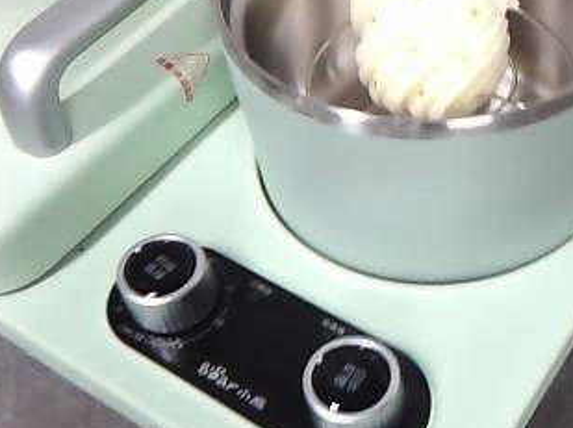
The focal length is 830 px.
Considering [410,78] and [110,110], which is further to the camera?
[110,110]

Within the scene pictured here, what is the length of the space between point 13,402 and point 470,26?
9.78 inches

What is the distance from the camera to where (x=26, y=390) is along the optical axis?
379 mm

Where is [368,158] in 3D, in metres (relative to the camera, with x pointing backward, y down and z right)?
(-0.270, -0.018, 0.026)

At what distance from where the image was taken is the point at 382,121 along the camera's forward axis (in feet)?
0.84

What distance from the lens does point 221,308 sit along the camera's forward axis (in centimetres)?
32.1

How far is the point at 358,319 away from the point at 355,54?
0.332ft

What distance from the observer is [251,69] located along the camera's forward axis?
28.2 cm

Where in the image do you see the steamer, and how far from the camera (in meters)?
(429, 204), 0.280 meters

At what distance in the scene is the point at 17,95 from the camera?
325 mm

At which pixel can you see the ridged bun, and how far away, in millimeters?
[429,21], 300 millimeters

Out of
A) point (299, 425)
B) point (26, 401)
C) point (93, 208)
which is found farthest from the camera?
point (26, 401)

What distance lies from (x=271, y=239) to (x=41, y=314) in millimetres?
92

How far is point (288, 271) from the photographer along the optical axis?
0.33 m

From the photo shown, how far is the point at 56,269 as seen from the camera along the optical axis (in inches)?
13.66

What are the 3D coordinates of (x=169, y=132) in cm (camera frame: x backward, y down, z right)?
(-36.8, -3.5, -4.9)

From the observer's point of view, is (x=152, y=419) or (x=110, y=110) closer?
(x=152, y=419)

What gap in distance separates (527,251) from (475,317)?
3.2cm

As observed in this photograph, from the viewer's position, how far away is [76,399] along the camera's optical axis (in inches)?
14.67
